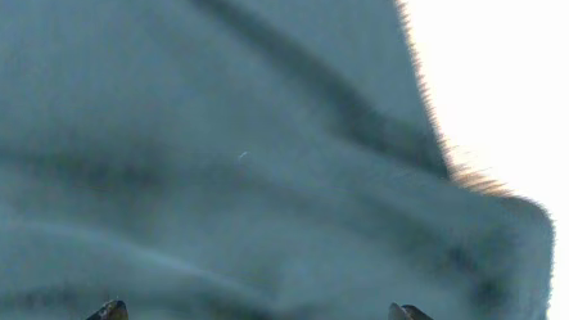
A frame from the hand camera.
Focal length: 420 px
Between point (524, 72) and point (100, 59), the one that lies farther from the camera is point (100, 59).
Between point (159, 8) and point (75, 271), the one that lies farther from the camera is point (75, 271).
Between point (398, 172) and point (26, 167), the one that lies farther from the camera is point (26, 167).
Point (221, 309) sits 19 centimeters from the camera.
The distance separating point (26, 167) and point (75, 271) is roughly 5 centimeters.
